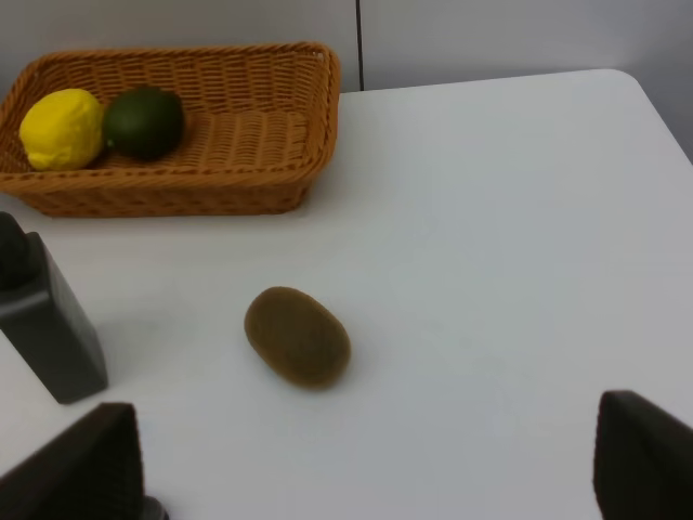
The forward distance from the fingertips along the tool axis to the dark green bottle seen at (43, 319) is 24.2 cm.
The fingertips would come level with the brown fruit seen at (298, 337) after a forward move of 27.6 cm.
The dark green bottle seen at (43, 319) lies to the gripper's left.
